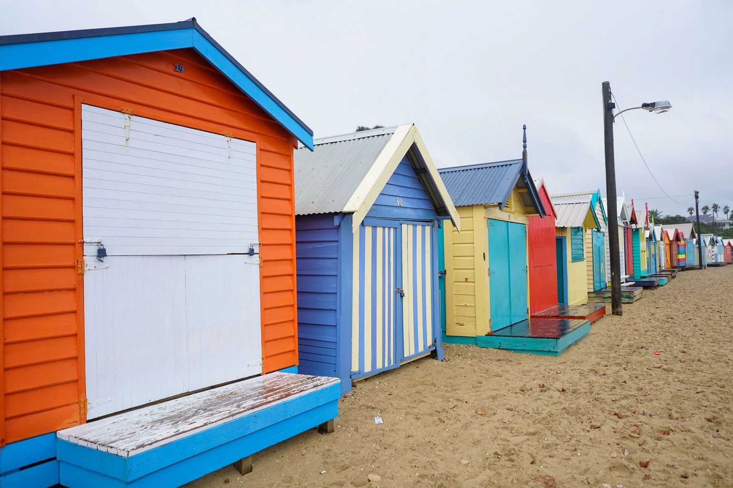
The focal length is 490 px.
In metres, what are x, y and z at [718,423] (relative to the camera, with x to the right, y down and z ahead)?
(3.69, 1.88, 5.09)

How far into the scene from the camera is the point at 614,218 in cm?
1388

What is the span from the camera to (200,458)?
3564 millimetres

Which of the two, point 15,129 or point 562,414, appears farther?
point 562,414

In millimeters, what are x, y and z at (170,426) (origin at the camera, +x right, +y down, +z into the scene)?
(-1434, 1342, 3559)

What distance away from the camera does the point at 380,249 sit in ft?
23.2

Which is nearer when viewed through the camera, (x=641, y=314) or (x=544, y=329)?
(x=544, y=329)

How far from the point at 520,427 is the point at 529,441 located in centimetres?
40

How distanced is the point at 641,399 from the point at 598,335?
5.06 metres

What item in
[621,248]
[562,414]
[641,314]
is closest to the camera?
[562,414]

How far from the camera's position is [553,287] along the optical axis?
45.9 ft

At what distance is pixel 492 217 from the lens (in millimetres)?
9820

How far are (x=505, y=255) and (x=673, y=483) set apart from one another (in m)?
6.88

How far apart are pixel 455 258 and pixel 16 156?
7.64 m

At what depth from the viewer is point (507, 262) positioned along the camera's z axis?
34.7 feet

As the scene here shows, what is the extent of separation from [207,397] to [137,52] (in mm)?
3072

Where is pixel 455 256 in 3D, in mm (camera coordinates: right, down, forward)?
(1783, 257, 9727)

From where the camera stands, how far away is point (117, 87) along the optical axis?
4.11 metres

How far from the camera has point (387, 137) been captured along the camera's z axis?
719cm

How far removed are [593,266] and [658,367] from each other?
1256 cm

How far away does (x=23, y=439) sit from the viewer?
3.37 m

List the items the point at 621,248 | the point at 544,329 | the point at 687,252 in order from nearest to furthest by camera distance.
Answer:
the point at 544,329 → the point at 621,248 → the point at 687,252
